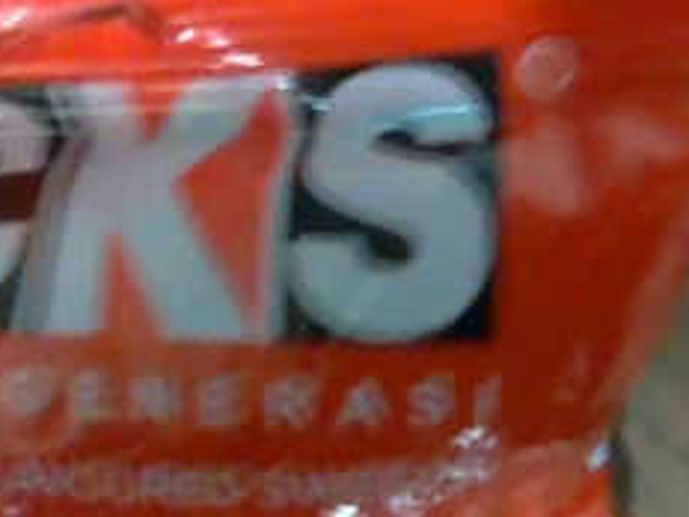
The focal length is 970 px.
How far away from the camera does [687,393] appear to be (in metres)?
0.109

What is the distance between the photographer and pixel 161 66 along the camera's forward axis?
8.3cm

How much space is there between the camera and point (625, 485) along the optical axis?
11.3 cm

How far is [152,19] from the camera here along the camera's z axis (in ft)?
0.274

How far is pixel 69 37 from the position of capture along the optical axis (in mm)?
85

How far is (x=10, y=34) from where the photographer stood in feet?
0.281
